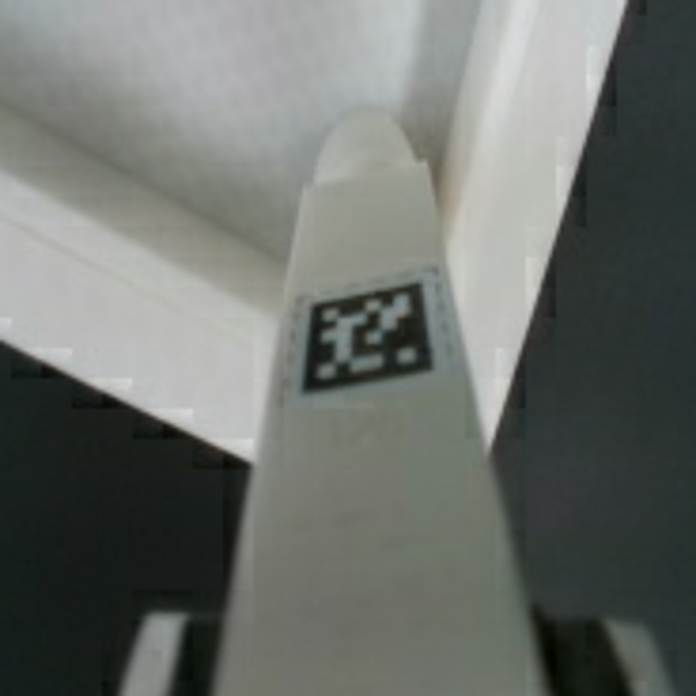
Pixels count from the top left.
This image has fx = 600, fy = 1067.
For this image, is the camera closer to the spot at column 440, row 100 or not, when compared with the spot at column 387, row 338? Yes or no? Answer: no
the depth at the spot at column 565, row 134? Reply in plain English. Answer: The spot at column 565, row 134 lies at roughly 0.154 m from the camera.
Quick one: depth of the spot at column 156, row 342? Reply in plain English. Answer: The camera is separated from the spot at column 156, row 342 by 0.164 m.
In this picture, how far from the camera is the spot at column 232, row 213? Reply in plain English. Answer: The z-distance from the camera to the spot at column 232, row 213 is 0.187 m.
